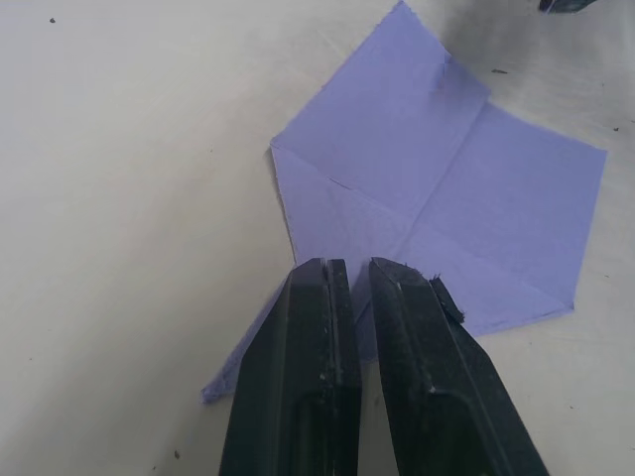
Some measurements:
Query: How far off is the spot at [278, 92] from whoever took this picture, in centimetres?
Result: Roughly 13.4 centimetres from the viewpoint.
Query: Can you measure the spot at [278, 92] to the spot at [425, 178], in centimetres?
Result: It's about 5.8 centimetres.
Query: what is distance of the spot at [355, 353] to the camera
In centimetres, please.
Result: Roughly 6.2 centimetres.
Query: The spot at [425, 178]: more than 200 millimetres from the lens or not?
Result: Nope
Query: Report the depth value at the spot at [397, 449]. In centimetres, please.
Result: Roughly 6.6 centimetres from the viewpoint.
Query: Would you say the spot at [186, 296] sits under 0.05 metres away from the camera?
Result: Nope
